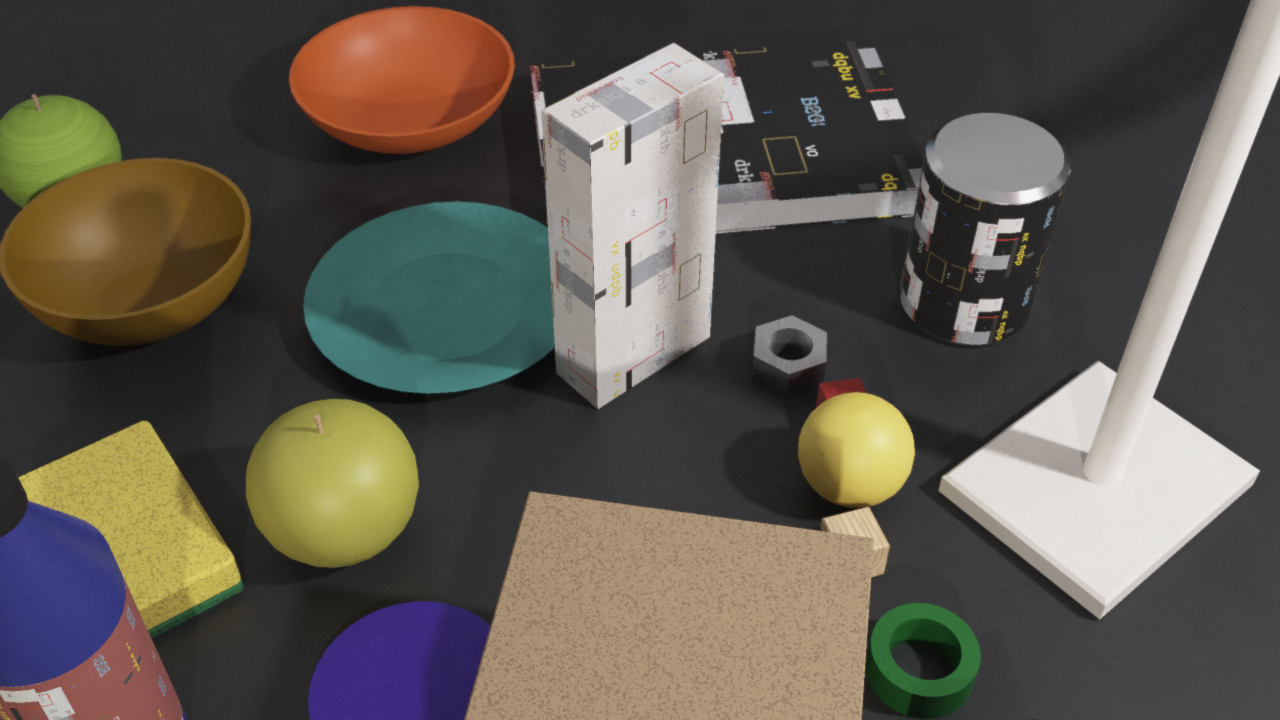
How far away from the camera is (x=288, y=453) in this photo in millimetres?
640

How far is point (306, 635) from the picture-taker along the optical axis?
2.154ft

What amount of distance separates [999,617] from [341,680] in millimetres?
305

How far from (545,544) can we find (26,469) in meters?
0.316

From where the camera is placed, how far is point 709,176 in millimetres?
703

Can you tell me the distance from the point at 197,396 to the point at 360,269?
0.389ft

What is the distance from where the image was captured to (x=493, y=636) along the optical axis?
0.543m

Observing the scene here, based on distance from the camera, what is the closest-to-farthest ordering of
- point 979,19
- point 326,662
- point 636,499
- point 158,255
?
point 326,662 < point 636,499 < point 158,255 < point 979,19

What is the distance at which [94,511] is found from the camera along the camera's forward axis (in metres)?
0.674

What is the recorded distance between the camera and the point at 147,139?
91.5cm

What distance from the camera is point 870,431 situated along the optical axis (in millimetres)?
672

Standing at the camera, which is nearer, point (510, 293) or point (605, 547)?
point (605, 547)

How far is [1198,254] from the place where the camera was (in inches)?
23.20

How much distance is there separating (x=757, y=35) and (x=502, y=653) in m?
0.590

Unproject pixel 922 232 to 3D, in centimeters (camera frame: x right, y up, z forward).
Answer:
(15.1, 6.8, 75.5)

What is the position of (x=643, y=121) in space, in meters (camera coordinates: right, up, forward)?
(0.002, 0.108, 0.643)

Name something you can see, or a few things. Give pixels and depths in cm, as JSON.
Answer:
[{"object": "nut", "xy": [790, 342], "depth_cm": 77.6}, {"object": "bowl", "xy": [402, 78], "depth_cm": 95.5}]

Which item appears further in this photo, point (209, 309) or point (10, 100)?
point (10, 100)
